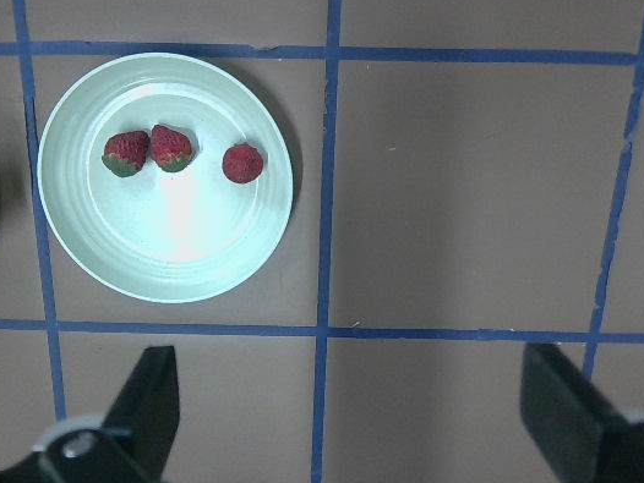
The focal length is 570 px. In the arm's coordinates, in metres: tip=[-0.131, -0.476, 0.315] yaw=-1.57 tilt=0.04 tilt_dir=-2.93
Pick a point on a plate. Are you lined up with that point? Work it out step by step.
Plate: pixel (176, 231)
Where the gripper would land: (326, 170)
Error right in the image ~ -0.125 m
Error up in the image ~ -0.049 m
Image right, in the arm's axes = (cos(yaw), sin(yaw)) = (cos(-1.57), sin(-1.57)) = (0.001, -1.000)
Image up, in the arm's axes = (-sin(yaw), cos(yaw)) = (1.000, 0.001)
Move = error right * image right + error up * image up = -0.125 * (0.001, -1.000) + (-0.049) * (1.000, 0.001) = (-0.049, 0.125) m
Goal = tip + move = (-0.131, -0.476) + (-0.049, 0.125) = (-0.180, -0.351) m
Distance to move = sqrt((-0.049)**2 + 0.125**2) = 0.134 m
Lined up (within 0.02 m)? 0.134 >= 0.02, so no
